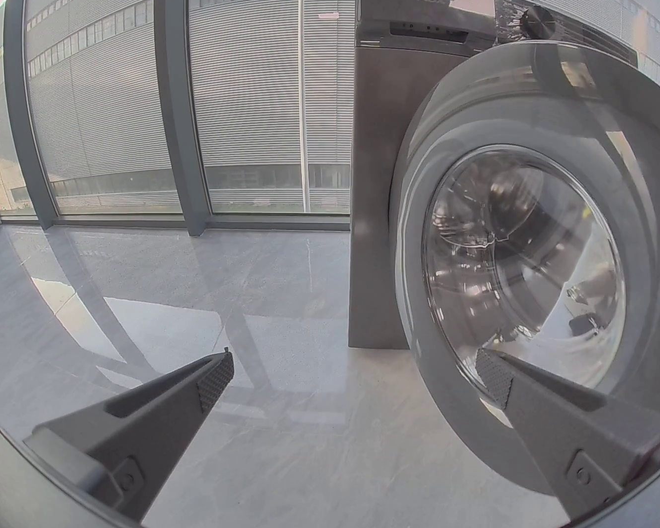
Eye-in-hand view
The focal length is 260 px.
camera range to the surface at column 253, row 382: 653 millimeters
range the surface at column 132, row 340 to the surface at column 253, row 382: 452 millimeters
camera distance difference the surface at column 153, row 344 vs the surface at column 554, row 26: 521 millimeters
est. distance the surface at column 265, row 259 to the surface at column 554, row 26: 1142 millimeters
